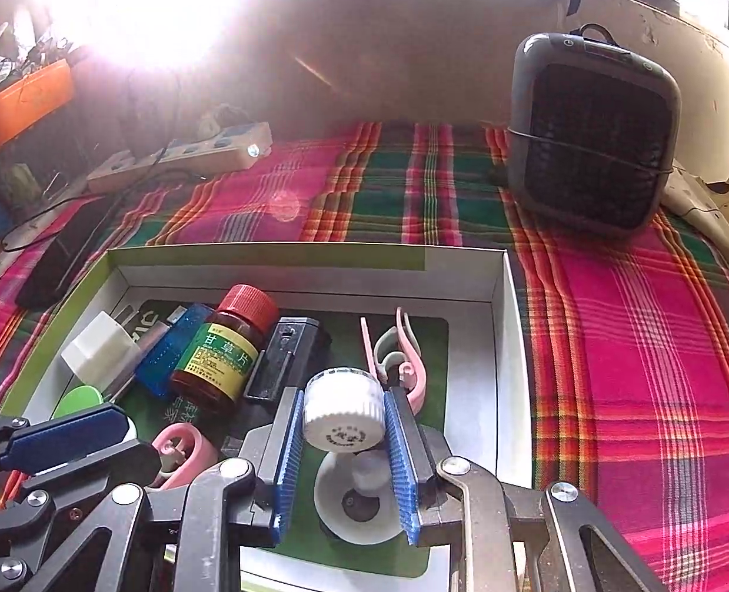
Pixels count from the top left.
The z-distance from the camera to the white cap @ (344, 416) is 10.2 cm.
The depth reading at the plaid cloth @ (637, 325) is 16.7 cm.
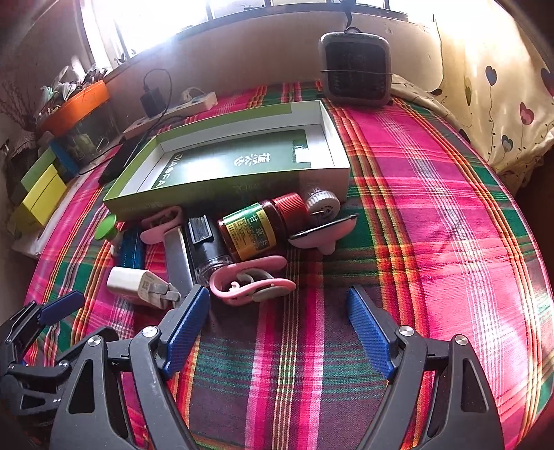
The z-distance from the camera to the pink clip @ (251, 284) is 11.8 cm.
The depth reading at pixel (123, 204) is 17.5 cm.
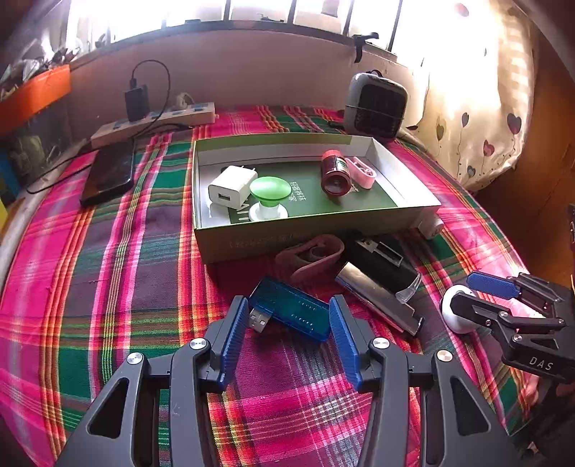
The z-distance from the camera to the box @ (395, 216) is 18.2 cm.
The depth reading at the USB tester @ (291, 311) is 12.8 cm.
